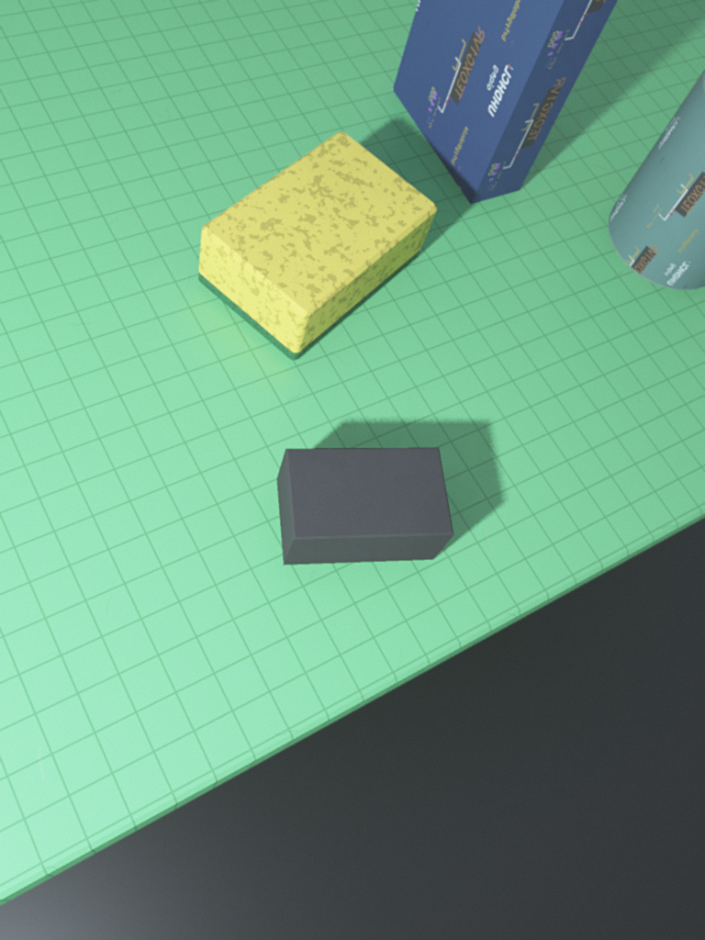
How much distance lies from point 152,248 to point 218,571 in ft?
0.58

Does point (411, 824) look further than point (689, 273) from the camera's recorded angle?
Yes

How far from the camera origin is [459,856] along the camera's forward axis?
98.0 centimetres

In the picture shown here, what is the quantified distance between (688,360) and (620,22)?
28.3cm

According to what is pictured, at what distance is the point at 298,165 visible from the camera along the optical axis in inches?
17.10

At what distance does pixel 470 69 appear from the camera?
1.508 feet

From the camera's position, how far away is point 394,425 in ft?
1.40

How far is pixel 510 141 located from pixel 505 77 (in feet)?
0.12

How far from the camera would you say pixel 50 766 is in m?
0.33

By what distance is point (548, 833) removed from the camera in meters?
1.01

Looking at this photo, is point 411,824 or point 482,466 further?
point 411,824

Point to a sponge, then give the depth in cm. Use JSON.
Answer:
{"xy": [314, 243], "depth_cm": 41.4}

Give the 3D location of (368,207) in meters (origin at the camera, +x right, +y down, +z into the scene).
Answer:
(0.008, -0.131, 0.432)

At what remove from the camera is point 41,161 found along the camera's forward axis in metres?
0.45

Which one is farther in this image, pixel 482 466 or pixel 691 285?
pixel 691 285

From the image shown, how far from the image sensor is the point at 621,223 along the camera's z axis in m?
0.49

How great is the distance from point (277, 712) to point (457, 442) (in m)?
0.16

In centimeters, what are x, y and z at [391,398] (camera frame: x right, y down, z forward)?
(1.9, -3.5, 43.3)
